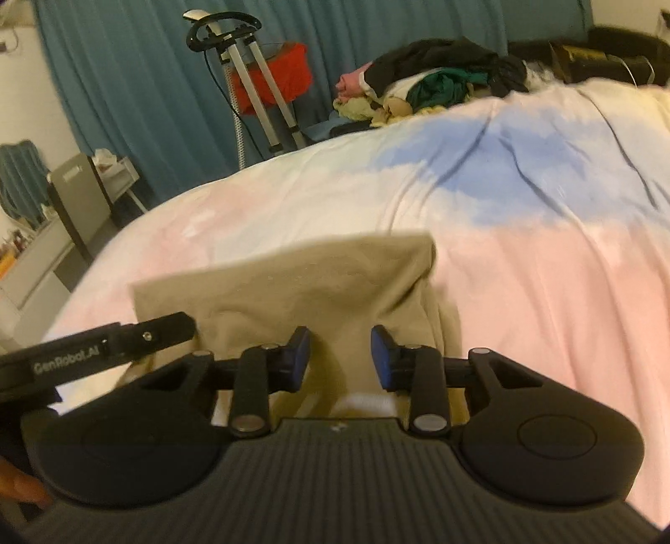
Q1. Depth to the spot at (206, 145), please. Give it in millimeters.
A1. Approximately 1525mm.

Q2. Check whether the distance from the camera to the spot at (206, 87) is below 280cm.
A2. Yes.

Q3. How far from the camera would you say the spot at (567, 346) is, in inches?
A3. Approximately 6.0in.

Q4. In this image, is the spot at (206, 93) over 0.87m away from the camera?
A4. Yes.

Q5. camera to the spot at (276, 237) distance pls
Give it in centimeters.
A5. Approximately 38.1cm.

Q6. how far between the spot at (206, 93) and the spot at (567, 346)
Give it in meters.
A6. Approximately 1.731m.

